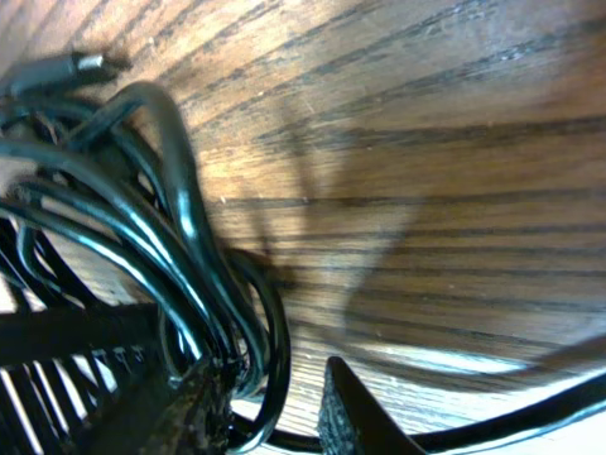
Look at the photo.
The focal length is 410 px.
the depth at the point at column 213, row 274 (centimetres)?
Around 9.1 cm.
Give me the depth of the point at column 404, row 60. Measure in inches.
The point at column 404, row 60 sits about 2.5 in away.
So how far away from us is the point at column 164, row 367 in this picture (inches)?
Roughly 4.4 in from the viewpoint.
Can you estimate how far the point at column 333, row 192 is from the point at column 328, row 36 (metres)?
I'd say 0.029 m.
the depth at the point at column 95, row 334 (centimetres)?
Depth: 10.2 cm.
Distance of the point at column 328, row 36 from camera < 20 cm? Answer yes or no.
yes
